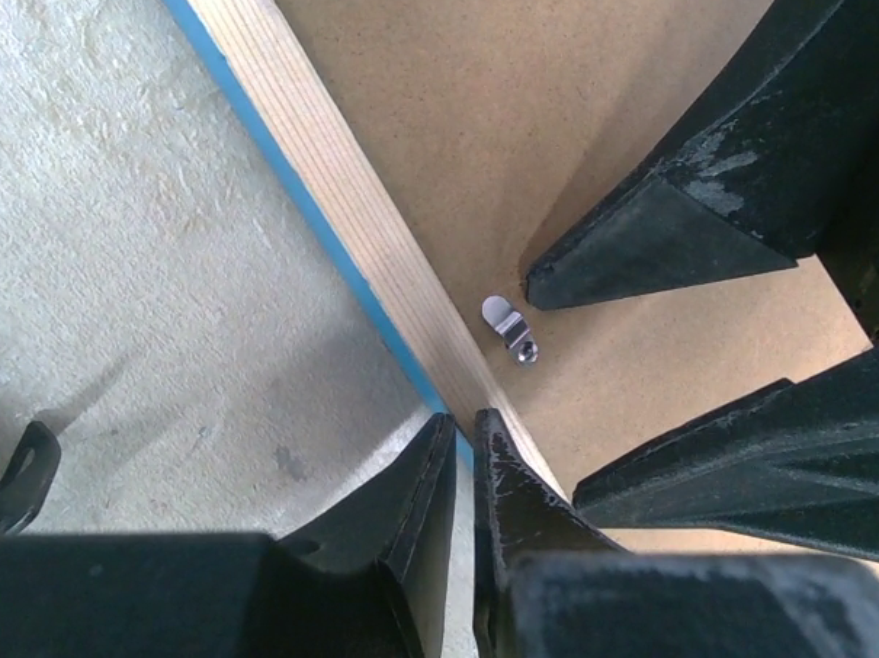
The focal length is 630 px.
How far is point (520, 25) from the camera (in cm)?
15.2
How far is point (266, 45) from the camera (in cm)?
11.7
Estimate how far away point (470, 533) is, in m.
0.171
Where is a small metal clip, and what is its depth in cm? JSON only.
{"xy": [500, 315], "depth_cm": 16.0}
